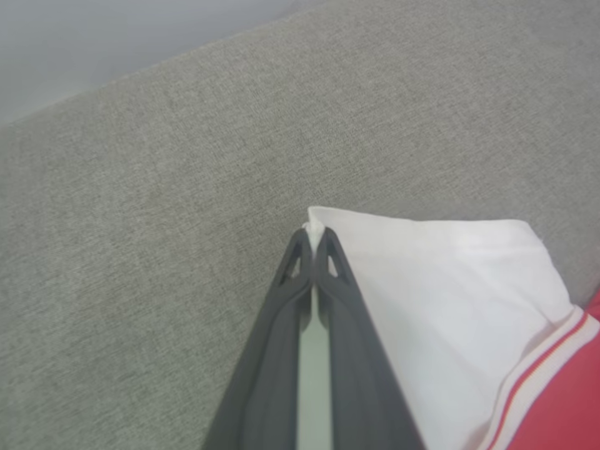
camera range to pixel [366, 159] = 6.6 in
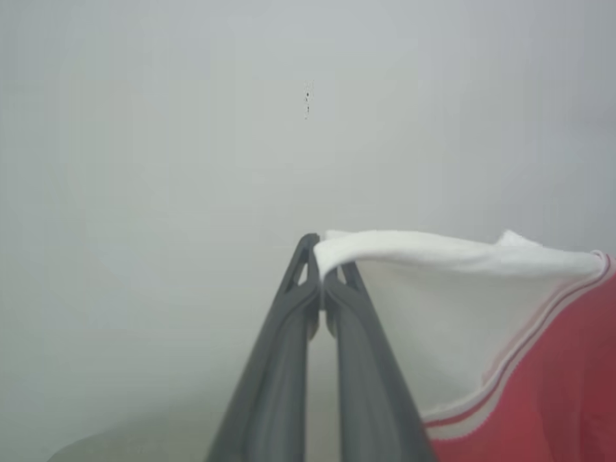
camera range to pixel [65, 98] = 19.1 in
